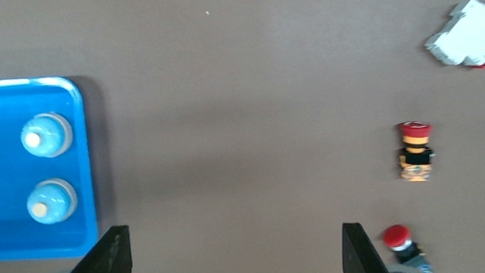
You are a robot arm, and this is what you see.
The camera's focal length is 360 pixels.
For alignment with the white breaker seen at (x=464, y=35), would you move the gripper left or right? Answer: Right, as far as I can tell.
For alignment with the red-capped button seen at (x=403, y=238), would you move the gripper left or right? Answer: Right, as far as I can tell.
The red-capped button seen at (x=403, y=238): how far in front of the fingers, along the direction the hand points (m)? Answer: Approx. 0.312 meters.
Find the depth of the white breaker seen at (x=464, y=35). Give it in m. Answer: Around 0.458 meters.
